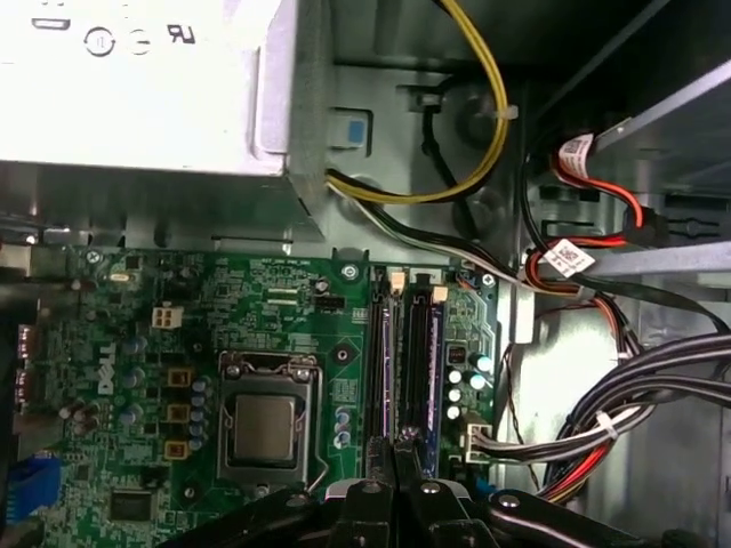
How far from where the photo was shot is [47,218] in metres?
0.198

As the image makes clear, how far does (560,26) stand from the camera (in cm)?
19.5

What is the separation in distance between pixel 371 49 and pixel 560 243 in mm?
144

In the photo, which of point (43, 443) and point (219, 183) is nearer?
point (219, 183)

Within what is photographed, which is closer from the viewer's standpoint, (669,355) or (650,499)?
(669,355)

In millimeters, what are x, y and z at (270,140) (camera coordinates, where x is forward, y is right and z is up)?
(95, -20, 29)

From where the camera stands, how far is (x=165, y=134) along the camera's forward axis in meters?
0.095

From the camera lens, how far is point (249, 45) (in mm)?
95

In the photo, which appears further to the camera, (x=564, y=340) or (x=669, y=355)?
(x=564, y=340)

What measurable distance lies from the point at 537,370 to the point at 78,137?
0.239 metres

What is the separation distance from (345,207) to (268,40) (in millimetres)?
153

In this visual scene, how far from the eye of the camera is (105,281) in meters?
0.233

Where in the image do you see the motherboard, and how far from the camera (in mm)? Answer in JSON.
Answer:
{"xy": [171, 308], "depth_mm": 229}

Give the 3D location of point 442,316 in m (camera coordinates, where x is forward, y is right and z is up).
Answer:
(0.220, 0.038, -0.018)

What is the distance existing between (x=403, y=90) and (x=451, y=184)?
5.9cm

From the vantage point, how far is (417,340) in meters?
0.227

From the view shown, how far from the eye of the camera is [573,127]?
181 millimetres

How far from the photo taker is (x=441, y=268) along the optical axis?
238 millimetres
